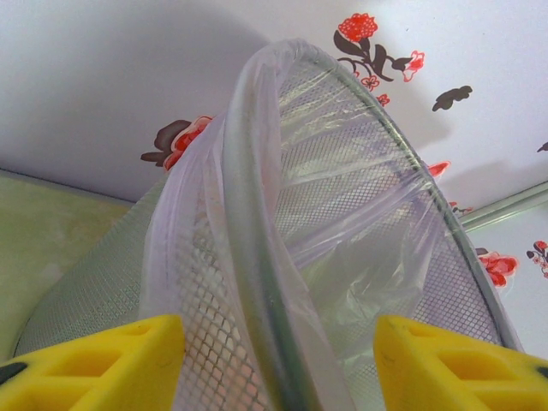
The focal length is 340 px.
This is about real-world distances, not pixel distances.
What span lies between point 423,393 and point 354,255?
230 millimetres

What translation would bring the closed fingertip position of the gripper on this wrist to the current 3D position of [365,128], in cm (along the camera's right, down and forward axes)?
(6.8, -8.9, 16.0)

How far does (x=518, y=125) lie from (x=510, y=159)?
0.101m

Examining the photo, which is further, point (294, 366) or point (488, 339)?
point (488, 339)

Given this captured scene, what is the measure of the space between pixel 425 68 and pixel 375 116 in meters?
0.120

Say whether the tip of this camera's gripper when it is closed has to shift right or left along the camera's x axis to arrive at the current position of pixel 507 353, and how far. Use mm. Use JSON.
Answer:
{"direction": "right", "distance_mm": 46}

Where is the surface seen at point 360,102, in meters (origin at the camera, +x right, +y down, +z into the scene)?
(0.062, -0.074, 0.243)

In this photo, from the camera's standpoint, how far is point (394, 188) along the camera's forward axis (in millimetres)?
277

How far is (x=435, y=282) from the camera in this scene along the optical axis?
26.6 cm

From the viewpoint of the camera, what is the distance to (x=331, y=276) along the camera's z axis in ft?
0.964

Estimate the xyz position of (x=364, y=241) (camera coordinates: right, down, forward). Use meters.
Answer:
(0.077, 0.031, 0.287)

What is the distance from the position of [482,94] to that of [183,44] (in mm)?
327

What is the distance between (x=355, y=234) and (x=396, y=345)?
0.213m

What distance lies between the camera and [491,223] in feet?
2.276

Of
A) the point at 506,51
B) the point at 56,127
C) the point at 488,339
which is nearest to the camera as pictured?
the point at 488,339

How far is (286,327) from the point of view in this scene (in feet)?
0.254

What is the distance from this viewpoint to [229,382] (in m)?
0.093

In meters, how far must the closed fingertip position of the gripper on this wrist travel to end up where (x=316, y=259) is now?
0.201

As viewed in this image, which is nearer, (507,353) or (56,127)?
(507,353)

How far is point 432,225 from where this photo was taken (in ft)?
0.908

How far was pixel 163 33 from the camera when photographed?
0.785 ft

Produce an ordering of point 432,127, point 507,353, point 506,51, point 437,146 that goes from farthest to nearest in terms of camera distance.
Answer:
point 437,146 → point 432,127 → point 506,51 → point 507,353

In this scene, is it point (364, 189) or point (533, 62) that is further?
point (533, 62)

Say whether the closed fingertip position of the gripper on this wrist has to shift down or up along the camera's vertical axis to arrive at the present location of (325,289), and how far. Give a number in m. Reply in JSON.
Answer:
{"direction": "down", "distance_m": 0.044}

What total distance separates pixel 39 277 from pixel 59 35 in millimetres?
195

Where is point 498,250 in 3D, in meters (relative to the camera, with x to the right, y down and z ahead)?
(0.457, 0.092, 0.677)

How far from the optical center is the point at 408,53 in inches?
11.93
